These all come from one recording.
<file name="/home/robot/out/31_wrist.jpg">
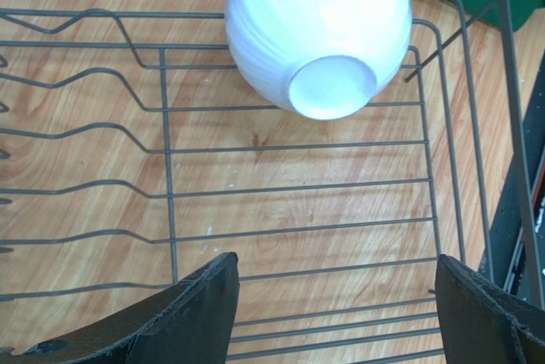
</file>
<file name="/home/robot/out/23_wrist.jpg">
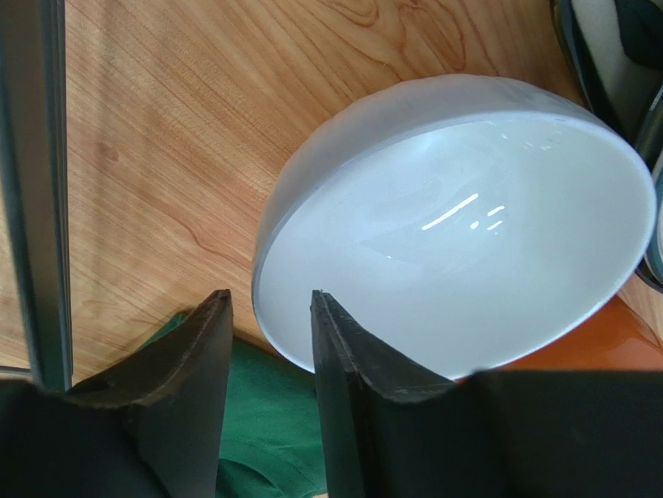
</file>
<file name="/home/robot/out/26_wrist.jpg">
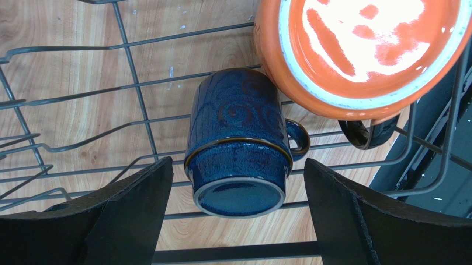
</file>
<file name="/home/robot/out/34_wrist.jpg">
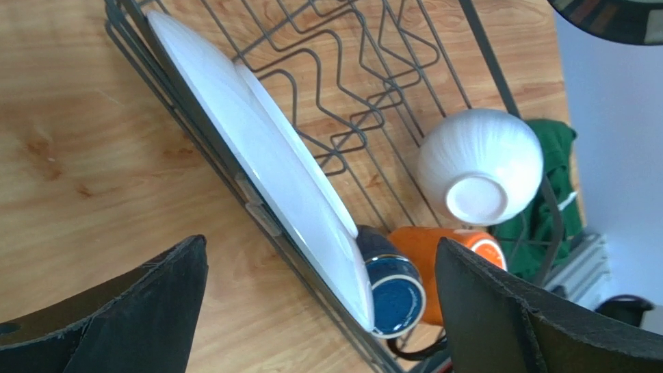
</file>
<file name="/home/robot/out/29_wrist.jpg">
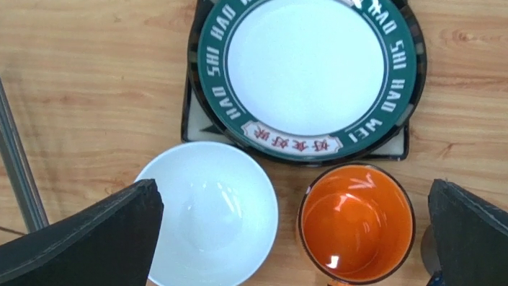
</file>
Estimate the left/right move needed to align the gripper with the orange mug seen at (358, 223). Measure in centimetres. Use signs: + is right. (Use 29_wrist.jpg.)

5.4

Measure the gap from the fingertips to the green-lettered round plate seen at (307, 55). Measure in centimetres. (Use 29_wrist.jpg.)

31.6

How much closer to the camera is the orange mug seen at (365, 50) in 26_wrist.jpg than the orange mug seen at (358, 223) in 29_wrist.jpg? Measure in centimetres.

30.6

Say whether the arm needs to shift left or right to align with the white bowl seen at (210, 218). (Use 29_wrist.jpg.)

left

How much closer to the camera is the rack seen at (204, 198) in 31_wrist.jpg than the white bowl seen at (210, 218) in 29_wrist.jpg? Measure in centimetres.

7.4

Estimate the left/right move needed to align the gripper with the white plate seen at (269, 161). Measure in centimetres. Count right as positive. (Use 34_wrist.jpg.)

-1.9

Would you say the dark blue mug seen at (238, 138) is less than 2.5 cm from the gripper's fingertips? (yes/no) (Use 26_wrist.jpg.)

no

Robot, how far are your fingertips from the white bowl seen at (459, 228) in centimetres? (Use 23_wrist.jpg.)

7.5

